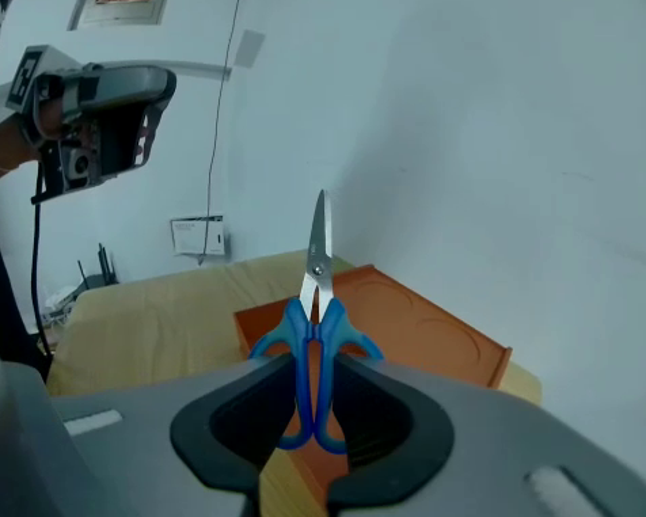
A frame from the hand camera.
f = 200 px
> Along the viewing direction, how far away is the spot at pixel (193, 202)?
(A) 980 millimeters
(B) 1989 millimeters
A
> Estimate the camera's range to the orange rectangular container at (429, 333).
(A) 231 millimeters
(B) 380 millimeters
A
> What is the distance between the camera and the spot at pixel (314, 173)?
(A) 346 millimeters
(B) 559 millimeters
B
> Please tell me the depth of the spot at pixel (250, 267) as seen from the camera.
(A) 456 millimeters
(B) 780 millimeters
A
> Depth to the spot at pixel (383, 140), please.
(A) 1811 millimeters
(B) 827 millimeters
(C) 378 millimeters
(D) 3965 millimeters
C
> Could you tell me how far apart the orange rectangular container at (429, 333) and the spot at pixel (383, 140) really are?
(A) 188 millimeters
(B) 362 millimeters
B
